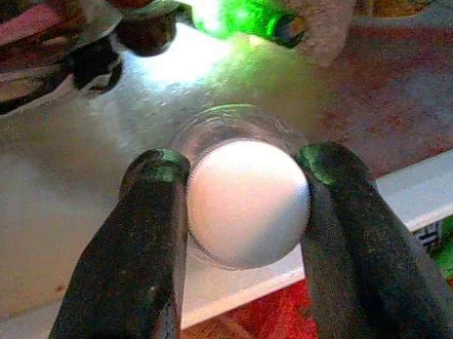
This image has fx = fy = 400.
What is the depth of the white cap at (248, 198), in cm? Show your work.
Real size ≈ 2.8 cm
Opposite edges: (248, 139), (248, 267)
Size in the image = 267 − 139 = 128 px
Depth = focal length × real size / size in the image = 400 × 2.8 / 128 = 8.8 cm
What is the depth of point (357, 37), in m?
0.39
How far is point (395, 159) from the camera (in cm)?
26.2
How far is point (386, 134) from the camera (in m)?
0.28
